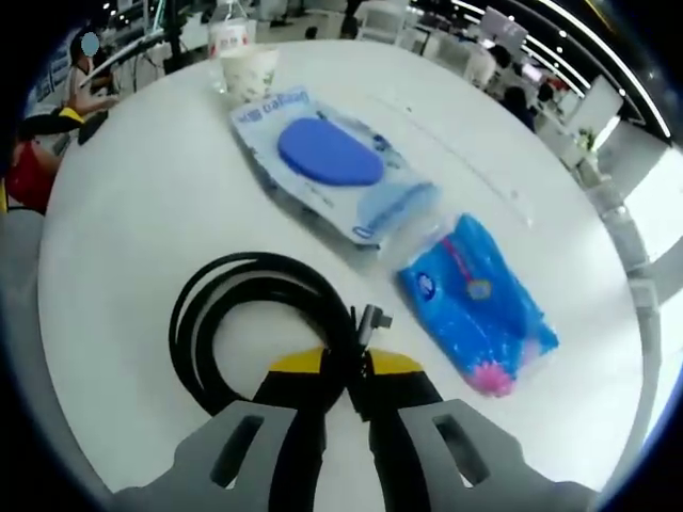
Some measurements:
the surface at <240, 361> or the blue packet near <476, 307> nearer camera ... the surface at <240, 361>
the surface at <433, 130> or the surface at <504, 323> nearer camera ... the surface at <504, 323>
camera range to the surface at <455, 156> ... 25 centimeters
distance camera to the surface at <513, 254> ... 19 centimeters
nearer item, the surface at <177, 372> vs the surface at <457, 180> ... the surface at <177, 372>
